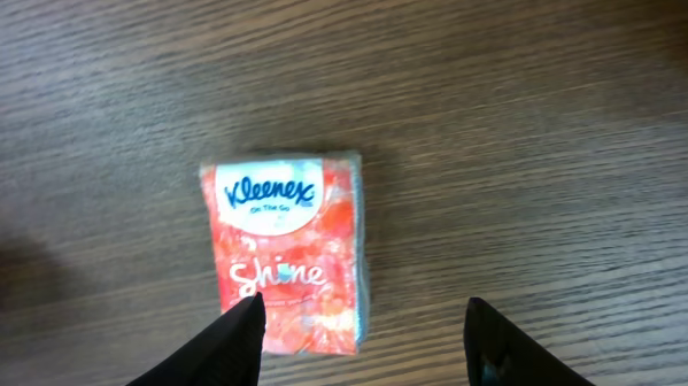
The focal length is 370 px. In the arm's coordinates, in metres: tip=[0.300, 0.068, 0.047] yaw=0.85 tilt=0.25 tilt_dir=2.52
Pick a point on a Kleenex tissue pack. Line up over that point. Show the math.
Kleenex tissue pack: at (285, 248)
Where the gripper would land: (366, 259)
Gap right in the picture ~ -0.027 m
Gap up in the picture ~ 0.004 m
Picture right, in the arm's axes = (cos(yaw), sin(yaw)) = (cos(0.85), sin(0.85)) = (0.660, 0.751)
Picture up, in the arm's axes = (-sin(yaw), cos(yaw)) = (-0.751, 0.660)
Move = gap right * picture right + gap up * picture up = -0.027 * (0.660, 0.751) + 0.004 * (-0.751, 0.660) = (-0.021, -0.018) m
New position = tip + move = (0.300, 0.068) + (-0.021, -0.018) = (0.279, 0.050) m
Distance to move = sqrt((-0.021)**2 + (-0.018)**2) = 0.028 m
Already lined up (within 0.02 m)? 0.028 >= 0.02, so no
